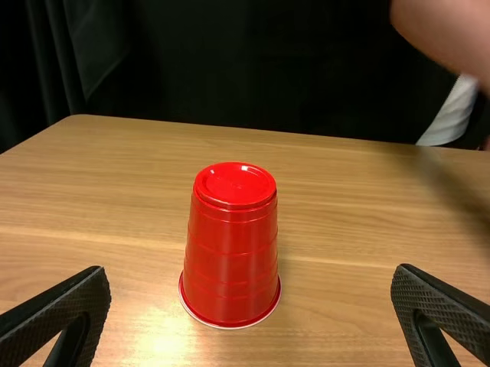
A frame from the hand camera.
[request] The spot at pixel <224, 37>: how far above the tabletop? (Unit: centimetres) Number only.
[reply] 16.3
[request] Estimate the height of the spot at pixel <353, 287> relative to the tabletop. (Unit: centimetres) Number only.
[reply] 0.0
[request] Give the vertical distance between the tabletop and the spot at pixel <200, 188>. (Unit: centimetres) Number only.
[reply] 11.3
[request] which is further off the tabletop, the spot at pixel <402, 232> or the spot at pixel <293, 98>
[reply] spot at pixel <293, 98>
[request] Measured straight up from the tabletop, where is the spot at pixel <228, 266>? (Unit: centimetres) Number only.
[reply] 6.2
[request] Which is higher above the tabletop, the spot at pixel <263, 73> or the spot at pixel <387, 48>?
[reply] spot at pixel <387, 48>
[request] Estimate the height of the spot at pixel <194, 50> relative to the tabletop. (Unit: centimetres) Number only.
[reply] 13.3
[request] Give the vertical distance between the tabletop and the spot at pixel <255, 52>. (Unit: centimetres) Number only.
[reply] 14.0
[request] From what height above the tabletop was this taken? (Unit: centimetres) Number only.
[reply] 23.1
